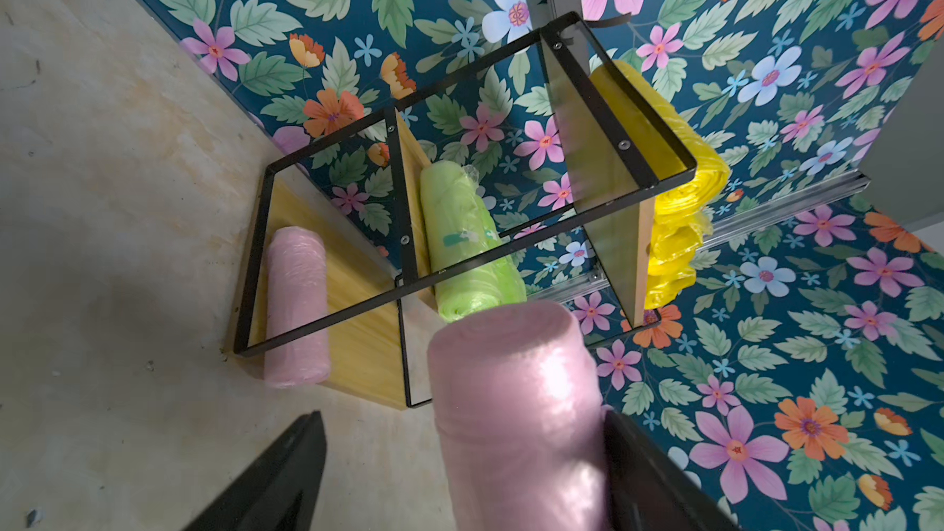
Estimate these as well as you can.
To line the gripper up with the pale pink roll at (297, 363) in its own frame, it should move 14.4 cm left and 13.9 cm down.
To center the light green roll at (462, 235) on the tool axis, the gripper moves 0.5 cm left and 4.6 cm down.
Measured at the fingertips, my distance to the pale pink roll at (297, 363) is 25.4 cm.
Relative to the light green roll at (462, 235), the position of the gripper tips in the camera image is lower.
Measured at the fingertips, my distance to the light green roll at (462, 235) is 19.9 cm.
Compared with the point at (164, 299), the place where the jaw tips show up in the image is lower.
